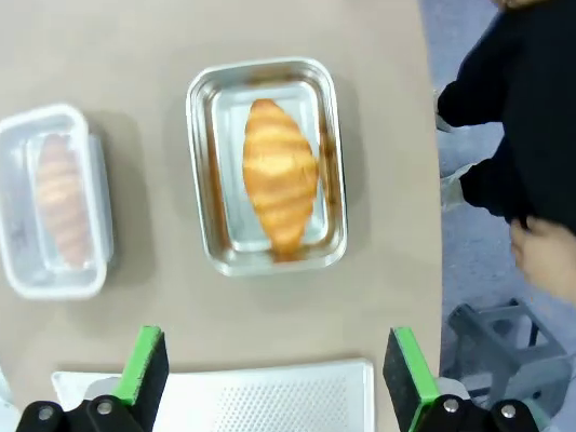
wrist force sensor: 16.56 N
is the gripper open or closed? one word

Open

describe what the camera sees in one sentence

A gripper with green-tipped fingers is over a beige table holding a croissant in a metal tray, a translucent plastic container with another pastry inside, and a perforated tray, with a person in dark clothes off to the right.

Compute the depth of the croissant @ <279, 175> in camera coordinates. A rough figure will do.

34 centimetres, roughly.

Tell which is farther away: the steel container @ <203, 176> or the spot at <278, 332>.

the spot at <278, 332>

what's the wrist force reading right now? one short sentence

The wrist force sensor reads 16.56 N.

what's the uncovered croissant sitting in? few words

a rectangular metal tray

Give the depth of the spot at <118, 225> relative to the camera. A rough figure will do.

About 40 centimetres from the camera.

